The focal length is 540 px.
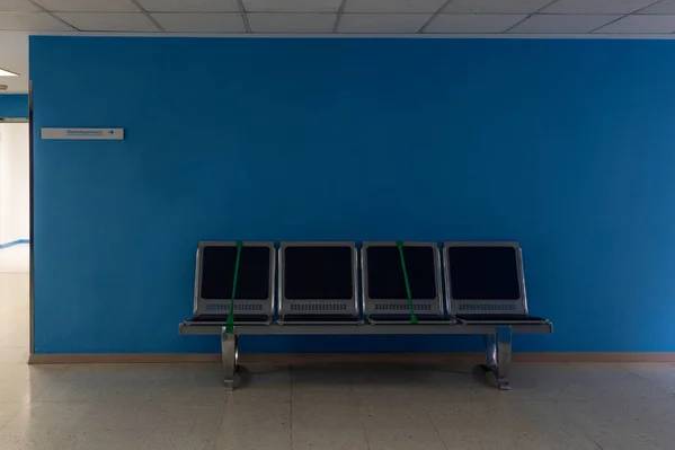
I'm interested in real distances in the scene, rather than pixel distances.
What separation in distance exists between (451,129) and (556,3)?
112cm

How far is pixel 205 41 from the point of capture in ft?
13.4

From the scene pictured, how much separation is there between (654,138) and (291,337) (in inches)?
126

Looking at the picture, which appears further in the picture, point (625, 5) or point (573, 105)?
point (573, 105)

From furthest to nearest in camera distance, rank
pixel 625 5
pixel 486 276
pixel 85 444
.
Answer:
pixel 486 276, pixel 625 5, pixel 85 444

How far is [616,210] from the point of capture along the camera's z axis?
13.8 ft

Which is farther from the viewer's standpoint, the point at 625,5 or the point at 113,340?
the point at 113,340

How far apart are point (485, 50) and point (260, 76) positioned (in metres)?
1.72

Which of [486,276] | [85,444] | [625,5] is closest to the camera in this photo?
[85,444]

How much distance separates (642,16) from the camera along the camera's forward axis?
3647mm

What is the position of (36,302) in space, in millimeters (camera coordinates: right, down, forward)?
(-2258, 584, 4080)

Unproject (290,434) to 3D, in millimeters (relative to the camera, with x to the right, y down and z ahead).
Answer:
(-254, 1124, 2917)

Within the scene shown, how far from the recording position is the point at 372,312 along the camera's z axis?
12.9ft

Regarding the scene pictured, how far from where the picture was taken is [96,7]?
3.43m

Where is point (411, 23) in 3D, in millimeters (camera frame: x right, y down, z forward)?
(520, -1411, 3804)

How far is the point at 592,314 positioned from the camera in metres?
4.25

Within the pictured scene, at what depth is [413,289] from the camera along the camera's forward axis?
4.01m

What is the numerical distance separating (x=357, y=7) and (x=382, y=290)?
6.40ft

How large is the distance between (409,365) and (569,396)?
3.73 ft

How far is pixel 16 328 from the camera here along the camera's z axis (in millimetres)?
5142

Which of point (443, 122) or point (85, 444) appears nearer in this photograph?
point (85, 444)

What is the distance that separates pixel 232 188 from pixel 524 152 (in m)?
2.25

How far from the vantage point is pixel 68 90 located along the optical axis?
13.2 feet
